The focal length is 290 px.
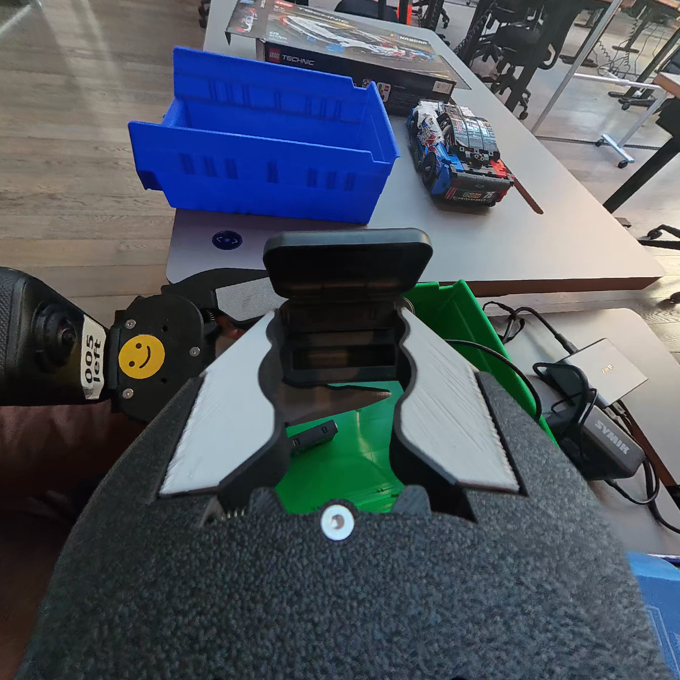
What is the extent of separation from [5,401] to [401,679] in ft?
0.425

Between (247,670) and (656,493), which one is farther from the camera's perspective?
(656,493)

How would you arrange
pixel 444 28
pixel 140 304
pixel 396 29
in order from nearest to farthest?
pixel 140 304 < pixel 396 29 < pixel 444 28

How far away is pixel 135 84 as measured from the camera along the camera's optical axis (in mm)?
2042

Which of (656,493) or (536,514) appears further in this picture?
(656,493)

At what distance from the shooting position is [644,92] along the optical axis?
134.40 inches

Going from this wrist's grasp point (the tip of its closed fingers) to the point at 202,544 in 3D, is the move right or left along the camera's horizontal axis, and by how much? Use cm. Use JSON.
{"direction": "left", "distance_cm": 2.3}

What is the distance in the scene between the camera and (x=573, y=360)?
39.0cm

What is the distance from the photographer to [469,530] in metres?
0.051

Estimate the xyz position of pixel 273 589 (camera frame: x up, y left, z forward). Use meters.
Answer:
(-0.038, 0.010, 0.044)

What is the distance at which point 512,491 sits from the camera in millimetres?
61

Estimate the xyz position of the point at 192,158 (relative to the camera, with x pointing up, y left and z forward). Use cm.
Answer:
(19.8, 16.1, 31.2)

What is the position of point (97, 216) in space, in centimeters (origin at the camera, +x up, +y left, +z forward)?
(58.5, 115.0, 135.5)

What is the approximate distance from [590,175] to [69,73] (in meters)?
3.976

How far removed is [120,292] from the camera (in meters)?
1.169

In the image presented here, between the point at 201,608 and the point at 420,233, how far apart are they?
0.124m

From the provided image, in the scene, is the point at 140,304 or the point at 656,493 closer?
the point at 140,304

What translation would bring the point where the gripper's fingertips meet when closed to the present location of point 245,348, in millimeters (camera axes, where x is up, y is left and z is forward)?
(-17, 34, -49)

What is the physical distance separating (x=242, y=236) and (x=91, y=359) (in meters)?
0.265

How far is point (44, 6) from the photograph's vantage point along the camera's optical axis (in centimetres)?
250.4

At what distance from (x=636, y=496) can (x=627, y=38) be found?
7.020 metres

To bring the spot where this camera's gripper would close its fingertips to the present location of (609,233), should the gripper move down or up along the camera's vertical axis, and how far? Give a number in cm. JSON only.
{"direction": "up", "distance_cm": 17.7}

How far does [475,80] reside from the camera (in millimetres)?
840

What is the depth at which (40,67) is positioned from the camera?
198.0 cm

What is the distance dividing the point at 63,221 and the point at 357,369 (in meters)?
1.813

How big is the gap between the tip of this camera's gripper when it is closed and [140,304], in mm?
119

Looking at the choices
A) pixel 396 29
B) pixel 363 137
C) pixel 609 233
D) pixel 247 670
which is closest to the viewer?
pixel 247 670
